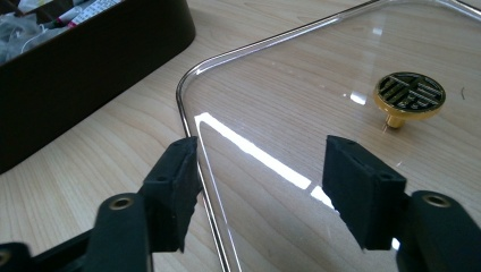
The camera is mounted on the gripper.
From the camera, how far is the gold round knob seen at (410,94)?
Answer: 13.1 cm.
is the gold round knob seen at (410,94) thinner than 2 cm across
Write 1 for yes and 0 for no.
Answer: 0
